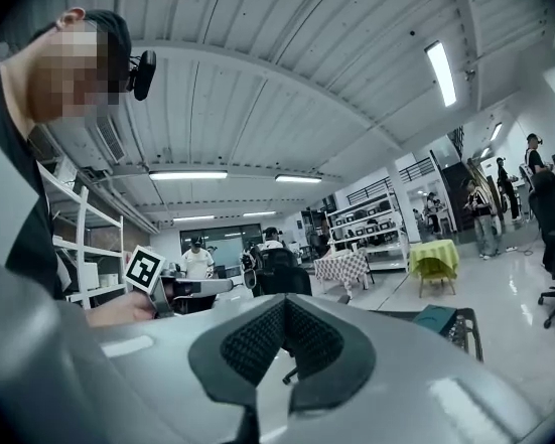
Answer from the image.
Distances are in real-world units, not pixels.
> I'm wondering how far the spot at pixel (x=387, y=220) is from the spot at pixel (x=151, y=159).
About 497cm apart.
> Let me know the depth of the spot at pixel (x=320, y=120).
Roughly 203cm from the viewpoint.
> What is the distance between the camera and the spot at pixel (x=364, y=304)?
204cm from the camera.
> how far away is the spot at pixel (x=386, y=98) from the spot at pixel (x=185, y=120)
285cm or so.
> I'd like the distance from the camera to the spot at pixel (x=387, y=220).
It's 311cm away.
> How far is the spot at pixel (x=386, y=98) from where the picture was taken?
I'd say 153cm.
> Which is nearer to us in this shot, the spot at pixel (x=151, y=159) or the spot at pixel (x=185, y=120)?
That's the spot at pixel (x=185, y=120).
